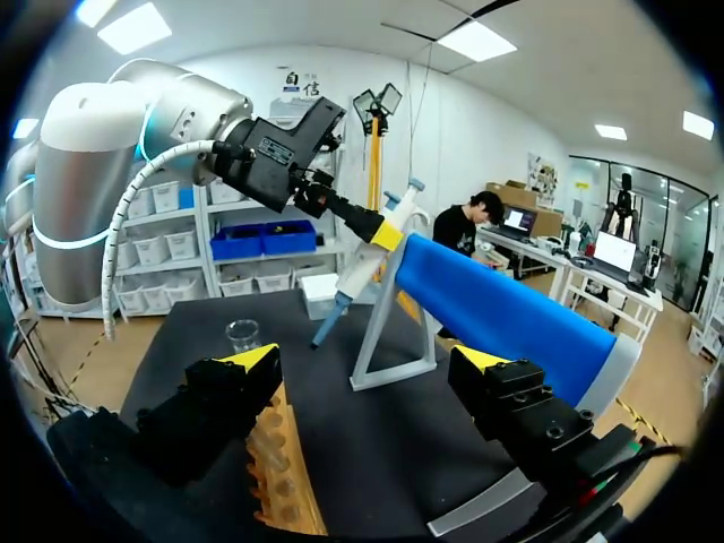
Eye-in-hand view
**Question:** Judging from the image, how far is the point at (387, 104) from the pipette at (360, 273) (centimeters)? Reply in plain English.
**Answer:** approx 170 cm

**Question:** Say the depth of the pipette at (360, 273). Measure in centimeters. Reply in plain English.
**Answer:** Close to 26 cm.

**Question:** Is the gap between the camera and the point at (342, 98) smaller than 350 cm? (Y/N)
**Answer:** Y

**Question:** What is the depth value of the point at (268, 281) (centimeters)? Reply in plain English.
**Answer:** The camera is 182 cm from the point at (268, 281).

